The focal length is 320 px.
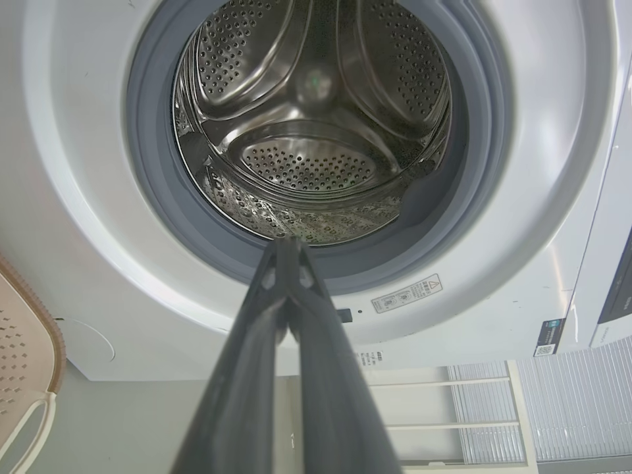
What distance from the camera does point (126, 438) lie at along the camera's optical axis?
2.045 ft

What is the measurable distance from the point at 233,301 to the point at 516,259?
0.326 metres

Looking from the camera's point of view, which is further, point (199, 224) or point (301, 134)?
point (301, 134)

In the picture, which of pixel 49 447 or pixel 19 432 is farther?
pixel 49 447

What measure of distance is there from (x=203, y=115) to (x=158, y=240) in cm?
39.0

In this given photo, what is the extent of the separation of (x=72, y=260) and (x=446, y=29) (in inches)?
17.58

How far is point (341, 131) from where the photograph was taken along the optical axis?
0.673 meters

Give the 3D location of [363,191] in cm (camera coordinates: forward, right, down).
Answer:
(75.5, 10.8, -10.4)

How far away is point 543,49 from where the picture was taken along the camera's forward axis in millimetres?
245

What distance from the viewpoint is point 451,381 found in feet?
7.689

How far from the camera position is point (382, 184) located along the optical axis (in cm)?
73.5

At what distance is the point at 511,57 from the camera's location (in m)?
0.250

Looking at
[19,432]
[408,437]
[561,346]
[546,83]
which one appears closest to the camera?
[546,83]

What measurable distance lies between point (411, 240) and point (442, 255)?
0.037 metres

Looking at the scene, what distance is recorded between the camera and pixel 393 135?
672mm

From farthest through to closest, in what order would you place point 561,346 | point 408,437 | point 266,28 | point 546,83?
point 408,437 > point 266,28 > point 561,346 > point 546,83

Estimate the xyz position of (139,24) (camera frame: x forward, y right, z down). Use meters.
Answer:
(0.244, -0.143, -0.172)

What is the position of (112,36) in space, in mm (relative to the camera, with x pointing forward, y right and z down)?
(250, -169, -167)

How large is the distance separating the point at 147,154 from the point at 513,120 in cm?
33.4

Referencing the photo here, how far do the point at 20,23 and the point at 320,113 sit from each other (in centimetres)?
49.6

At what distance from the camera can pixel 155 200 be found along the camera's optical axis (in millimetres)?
335

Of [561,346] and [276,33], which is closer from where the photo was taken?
[561,346]

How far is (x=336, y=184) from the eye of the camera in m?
0.746
